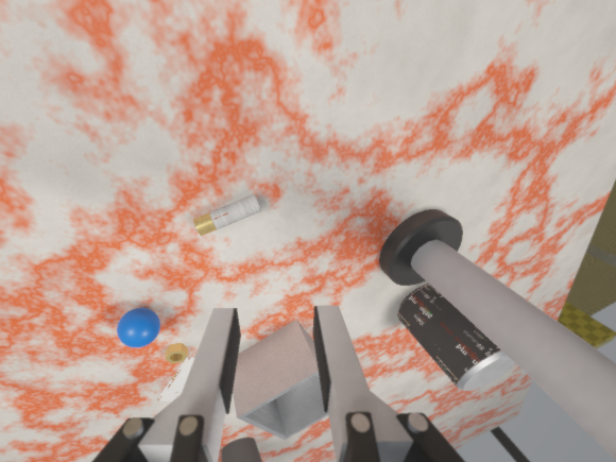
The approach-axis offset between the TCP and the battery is 0.096 m.
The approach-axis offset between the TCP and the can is 0.115 m.
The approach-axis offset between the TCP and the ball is 0.065 m.
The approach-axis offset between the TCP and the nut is 0.096 m.
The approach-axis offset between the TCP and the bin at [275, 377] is 0.083 m.
